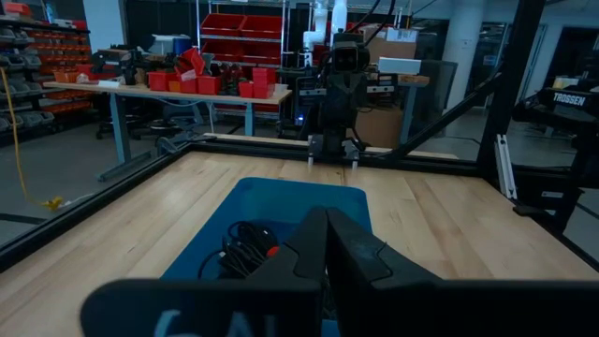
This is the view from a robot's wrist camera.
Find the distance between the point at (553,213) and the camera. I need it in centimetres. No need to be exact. It's 72 cm away.
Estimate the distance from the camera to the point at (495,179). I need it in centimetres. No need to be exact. Roughly 69 cm.
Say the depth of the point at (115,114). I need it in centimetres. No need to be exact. 268 cm, roughly.
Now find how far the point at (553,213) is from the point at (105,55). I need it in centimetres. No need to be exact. roughly 302 cm
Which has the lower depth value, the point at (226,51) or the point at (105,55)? Should be the point at (105,55).
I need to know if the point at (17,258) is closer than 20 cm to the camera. Nope.
